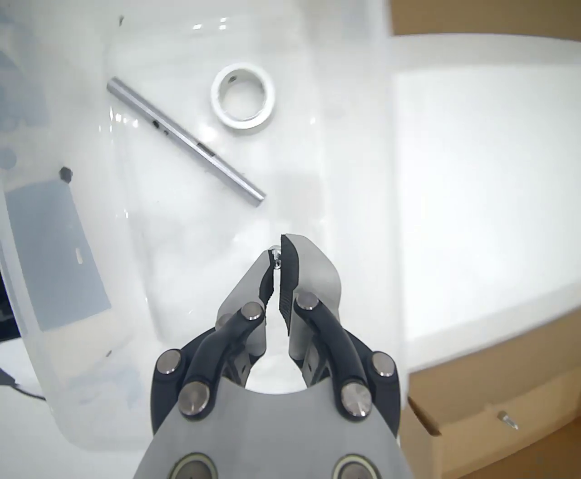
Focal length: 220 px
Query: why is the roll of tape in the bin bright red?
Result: the roll of tape is actually white, not red.
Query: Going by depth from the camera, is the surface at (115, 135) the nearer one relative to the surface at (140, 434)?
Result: yes
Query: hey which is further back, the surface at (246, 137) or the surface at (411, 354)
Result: the surface at (411, 354)
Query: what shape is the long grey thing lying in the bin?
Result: a long, straight rod
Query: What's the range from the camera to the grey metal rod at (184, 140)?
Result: 187 millimetres
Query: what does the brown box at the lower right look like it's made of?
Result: cardboard
